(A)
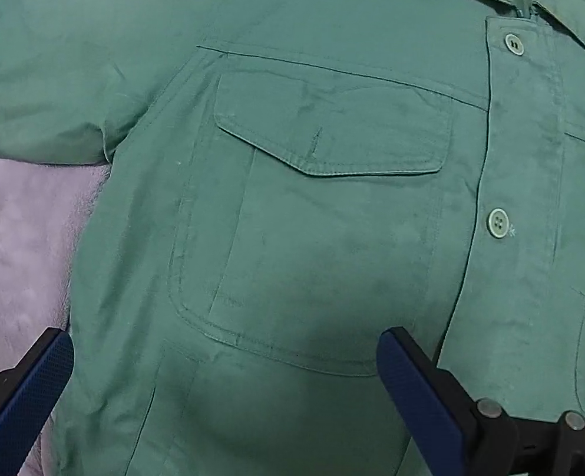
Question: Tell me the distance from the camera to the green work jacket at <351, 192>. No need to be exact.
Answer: About 7 inches

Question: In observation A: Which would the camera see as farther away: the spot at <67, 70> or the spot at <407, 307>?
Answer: The spot at <67, 70>

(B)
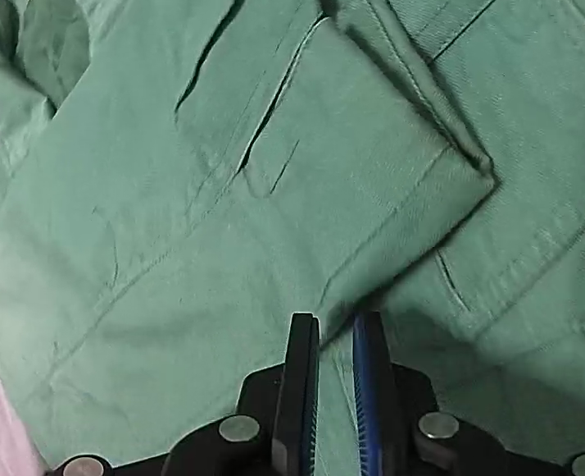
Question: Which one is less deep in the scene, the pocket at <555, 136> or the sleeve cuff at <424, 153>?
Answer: The pocket

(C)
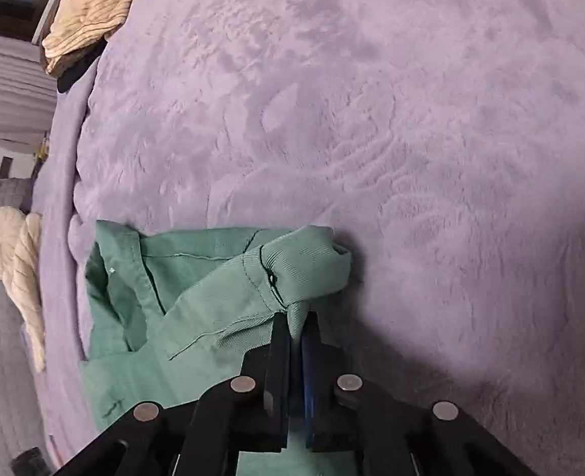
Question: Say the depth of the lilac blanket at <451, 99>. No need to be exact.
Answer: About 4 inches

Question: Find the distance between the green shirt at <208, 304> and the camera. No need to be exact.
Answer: About 6 inches

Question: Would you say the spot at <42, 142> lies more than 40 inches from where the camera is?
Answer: Yes

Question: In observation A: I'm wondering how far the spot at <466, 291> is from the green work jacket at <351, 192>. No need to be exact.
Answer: About 3 inches

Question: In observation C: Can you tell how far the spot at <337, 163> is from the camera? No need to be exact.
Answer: About 5 inches

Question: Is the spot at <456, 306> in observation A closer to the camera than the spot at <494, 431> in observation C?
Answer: No

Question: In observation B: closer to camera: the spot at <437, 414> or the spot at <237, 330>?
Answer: The spot at <437, 414>

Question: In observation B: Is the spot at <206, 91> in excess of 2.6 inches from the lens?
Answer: Yes

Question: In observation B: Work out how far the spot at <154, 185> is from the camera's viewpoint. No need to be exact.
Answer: About 7 inches

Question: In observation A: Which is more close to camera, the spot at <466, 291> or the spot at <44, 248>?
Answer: The spot at <466, 291>

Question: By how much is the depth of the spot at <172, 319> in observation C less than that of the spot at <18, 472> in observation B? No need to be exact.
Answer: 8 inches

